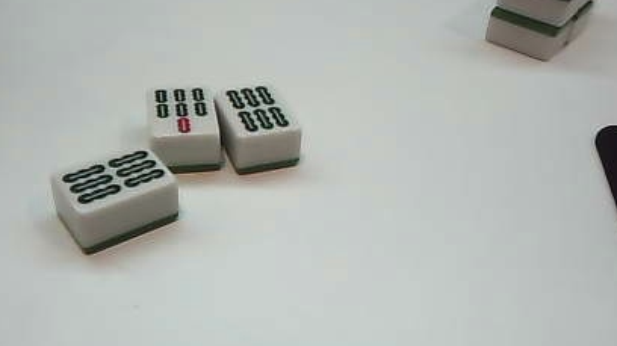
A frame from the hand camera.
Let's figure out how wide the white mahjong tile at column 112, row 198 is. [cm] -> I'd put it at 4.8 centimeters.
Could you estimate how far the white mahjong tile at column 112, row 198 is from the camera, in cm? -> Around 27.8 centimeters.
